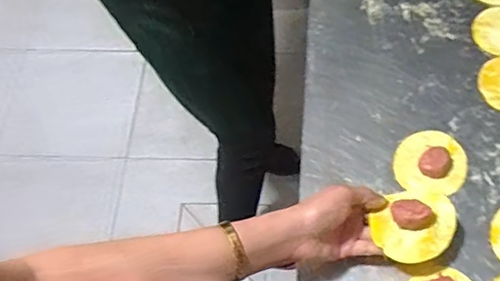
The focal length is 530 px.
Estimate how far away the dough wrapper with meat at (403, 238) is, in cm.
52.5
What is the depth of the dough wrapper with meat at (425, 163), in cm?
61.2
